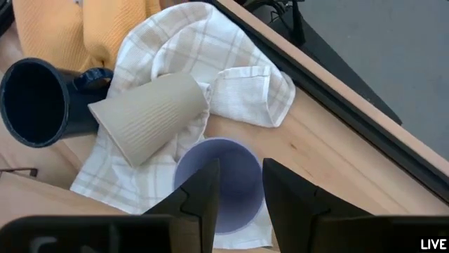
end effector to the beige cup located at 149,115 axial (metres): 0.123
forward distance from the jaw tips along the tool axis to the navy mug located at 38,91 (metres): 0.193
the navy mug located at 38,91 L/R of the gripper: left
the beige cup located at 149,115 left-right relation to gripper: left
